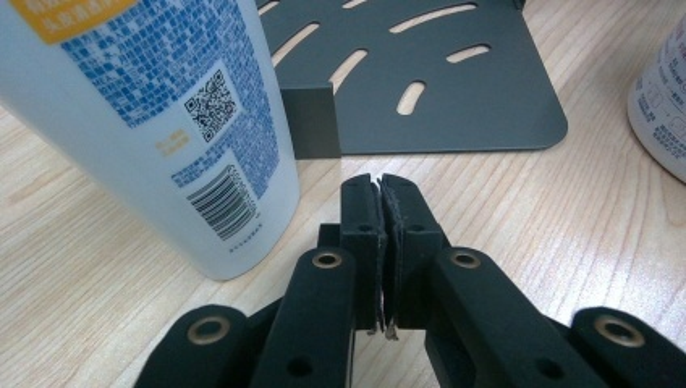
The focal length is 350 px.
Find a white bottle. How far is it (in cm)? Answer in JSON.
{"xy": [139, 78], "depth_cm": 6.3}
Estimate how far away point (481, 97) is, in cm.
16.7
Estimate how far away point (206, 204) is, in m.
0.09
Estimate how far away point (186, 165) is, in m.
0.08
